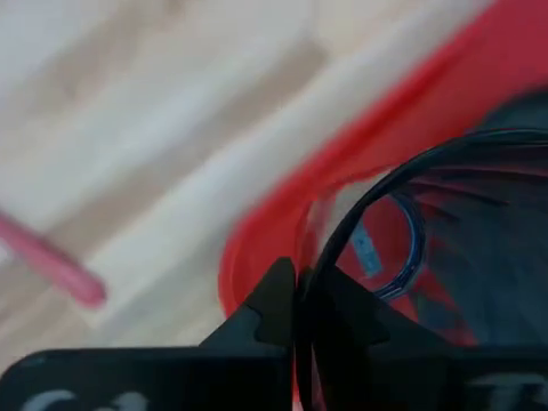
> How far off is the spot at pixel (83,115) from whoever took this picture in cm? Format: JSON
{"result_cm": 26.9}
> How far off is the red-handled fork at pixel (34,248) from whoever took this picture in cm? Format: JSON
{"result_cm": 26.0}
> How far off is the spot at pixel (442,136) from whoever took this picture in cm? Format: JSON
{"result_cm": 30.5}
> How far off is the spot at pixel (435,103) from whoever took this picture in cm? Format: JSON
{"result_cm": 30.4}
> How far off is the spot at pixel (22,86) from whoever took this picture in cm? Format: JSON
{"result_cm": 26.3}
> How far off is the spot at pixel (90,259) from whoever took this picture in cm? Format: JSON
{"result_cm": 26.6}
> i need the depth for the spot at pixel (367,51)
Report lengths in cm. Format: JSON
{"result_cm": 30.0}
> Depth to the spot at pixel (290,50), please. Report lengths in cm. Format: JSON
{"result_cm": 29.2}
